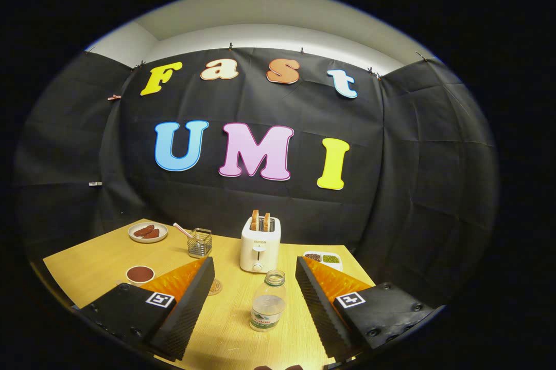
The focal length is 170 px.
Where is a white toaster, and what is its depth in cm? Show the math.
Pixel: (259, 252)
Edge pixels: (241, 243), (279, 245)
Size in pixels = √((279 − 241)² + (245 − 243)²) = 38 px
True size ≈ 11.7 cm
Distance from the camera = focal length × true size ÷ size in pixels = 170 × 11.7 ÷ 38 = 52.3 cm
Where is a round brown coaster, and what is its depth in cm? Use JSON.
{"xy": [218, 289], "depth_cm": 38.6}
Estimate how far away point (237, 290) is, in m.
0.394
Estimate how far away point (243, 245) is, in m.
0.501
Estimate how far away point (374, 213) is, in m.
0.829
